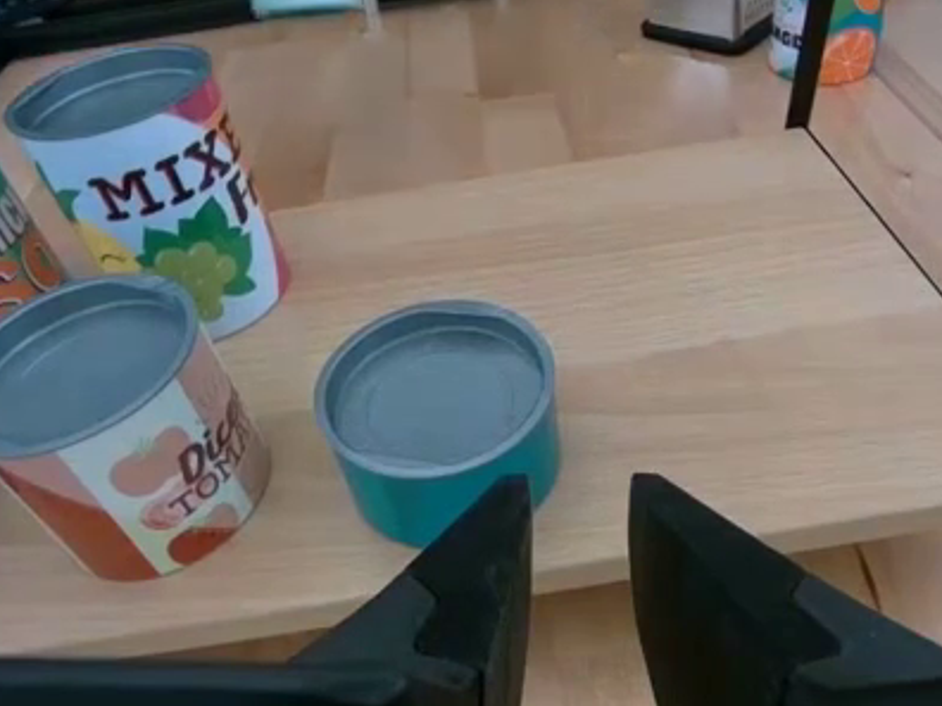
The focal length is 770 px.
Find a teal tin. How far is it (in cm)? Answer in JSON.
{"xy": [436, 383], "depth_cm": 21.4}
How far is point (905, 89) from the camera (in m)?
0.447
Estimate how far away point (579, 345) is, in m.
0.256
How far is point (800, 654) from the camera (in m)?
0.060
